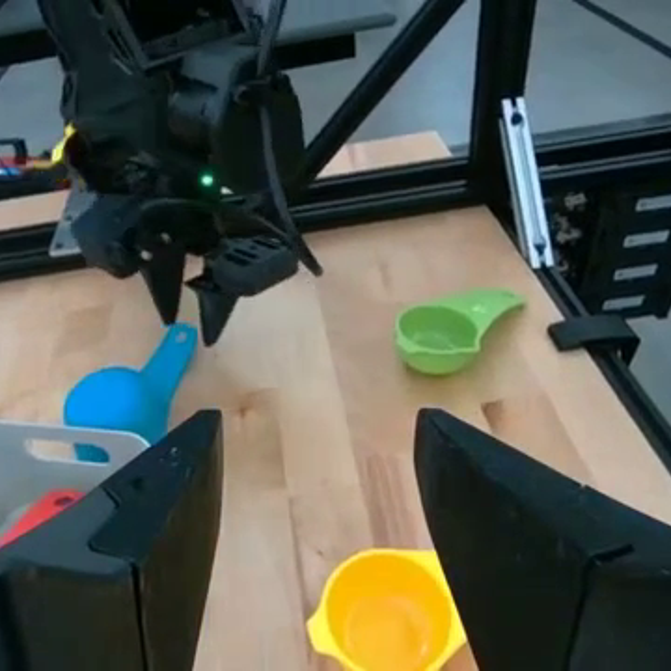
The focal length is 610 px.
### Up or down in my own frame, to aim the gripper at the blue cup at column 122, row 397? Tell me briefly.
It's down in the gripper's frame.

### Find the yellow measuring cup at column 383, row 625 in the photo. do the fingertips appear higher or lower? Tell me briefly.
The fingertips are higher in the photo.

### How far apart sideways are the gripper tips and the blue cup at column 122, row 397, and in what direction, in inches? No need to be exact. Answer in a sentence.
The side-to-side move that centers the gripper on the blue cup at column 122, row 397 is 4 inches to the left.

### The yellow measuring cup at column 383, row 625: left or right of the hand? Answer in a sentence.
To center on the yellow measuring cup at column 383, row 625, the arm must translate right.

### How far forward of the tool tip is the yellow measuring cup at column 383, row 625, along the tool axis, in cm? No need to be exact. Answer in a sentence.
The remaining forward travel before the fingers are even with the yellow measuring cup at column 383, row 625 is 15 centimeters.

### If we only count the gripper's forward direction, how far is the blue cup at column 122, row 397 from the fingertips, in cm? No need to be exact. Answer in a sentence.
For the fingertips to be even with the blue cup at column 122, row 397, the arm must advance 24 centimeters.

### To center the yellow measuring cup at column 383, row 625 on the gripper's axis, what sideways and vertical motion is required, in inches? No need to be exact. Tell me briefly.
Shift 2 inches to the right and 7 inches down.

